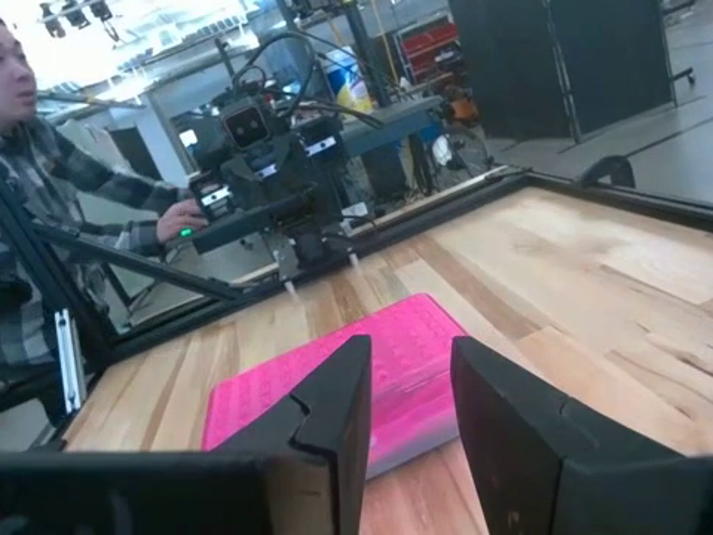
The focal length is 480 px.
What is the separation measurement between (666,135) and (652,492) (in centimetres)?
423.3

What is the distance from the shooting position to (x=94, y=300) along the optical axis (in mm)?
756

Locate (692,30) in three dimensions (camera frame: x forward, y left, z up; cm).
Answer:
(460.3, -328.4, 231.3)

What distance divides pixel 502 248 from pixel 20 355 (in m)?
0.760

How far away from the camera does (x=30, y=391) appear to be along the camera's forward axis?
29.27 inches

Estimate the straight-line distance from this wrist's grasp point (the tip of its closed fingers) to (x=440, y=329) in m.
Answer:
0.265

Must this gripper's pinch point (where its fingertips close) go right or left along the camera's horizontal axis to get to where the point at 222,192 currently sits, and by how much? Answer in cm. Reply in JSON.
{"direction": "left", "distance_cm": 17.3}

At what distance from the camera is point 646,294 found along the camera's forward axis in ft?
1.310

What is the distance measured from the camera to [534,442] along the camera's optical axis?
65 millimetres

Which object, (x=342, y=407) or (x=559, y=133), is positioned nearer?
(x=342, y=407)

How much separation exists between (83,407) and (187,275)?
0.224 metres

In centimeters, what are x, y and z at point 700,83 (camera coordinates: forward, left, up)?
(387.1, -282.6, 150.8)

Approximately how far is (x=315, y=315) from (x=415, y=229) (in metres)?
0.245

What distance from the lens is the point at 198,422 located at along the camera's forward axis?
1.612 feet

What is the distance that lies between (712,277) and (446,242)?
1.133ft

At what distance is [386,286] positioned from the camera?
629mm

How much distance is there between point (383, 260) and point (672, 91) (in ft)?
13.875

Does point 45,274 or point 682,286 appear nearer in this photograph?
point 682,286

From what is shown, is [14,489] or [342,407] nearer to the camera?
[14,489]

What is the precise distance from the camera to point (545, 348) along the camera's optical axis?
1.271 ft

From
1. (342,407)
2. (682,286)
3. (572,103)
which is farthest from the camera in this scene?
(572,103)

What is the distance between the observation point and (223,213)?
0.589 metres

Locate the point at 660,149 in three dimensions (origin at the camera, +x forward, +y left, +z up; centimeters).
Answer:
(337.6, -217.0, 84.4)

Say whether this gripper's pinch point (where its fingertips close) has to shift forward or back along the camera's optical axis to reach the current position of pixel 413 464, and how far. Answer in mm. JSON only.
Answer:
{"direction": "forward", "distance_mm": 222}

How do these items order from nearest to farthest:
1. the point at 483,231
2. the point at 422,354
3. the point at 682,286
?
the point at 422,354, the point at 682,286, the point at 483,231

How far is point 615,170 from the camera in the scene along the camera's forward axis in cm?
64.1

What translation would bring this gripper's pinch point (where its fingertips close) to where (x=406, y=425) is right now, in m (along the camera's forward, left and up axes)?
(0.194, -0.019, -0.081)
